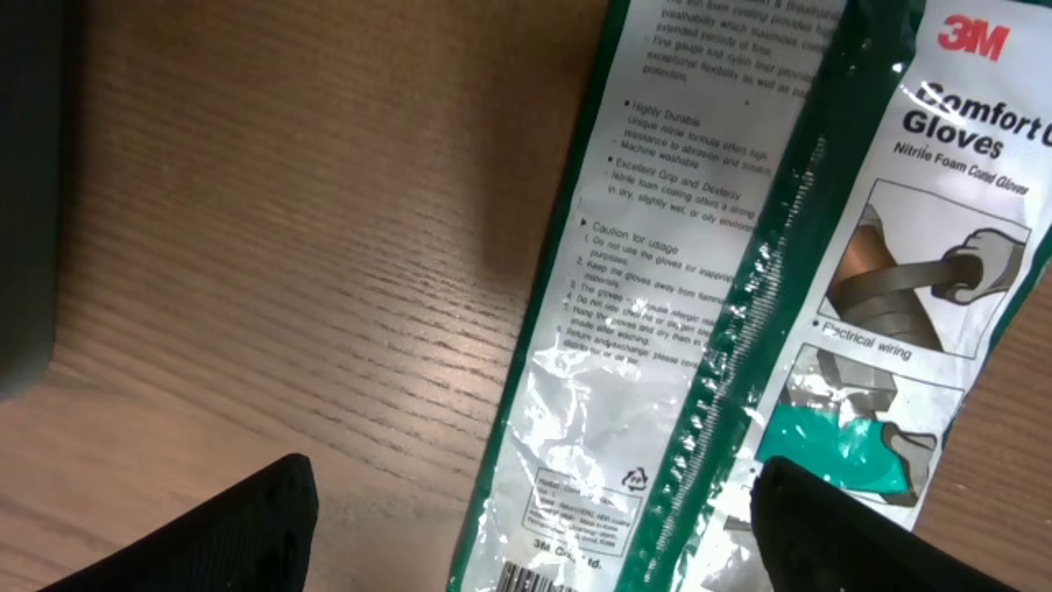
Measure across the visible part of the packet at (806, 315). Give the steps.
Real size ≈ 13.5 cm
Edge pixels: (546, 242), (981, 365)
Apparent size = √((981 - 546)² + (365 - 242)²) = 452 px
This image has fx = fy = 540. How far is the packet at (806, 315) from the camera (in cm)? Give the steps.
Depth = focal length · real size / apparent size = 540 · 13.5 / 452 = 16.1 cm
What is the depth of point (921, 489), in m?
0.163
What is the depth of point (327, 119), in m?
0.160
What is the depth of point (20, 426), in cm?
19.5
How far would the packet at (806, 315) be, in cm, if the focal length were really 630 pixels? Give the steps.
Depth = focal length · real size / apparent size = 630 · 13.5 / 452 = 18.8 cm
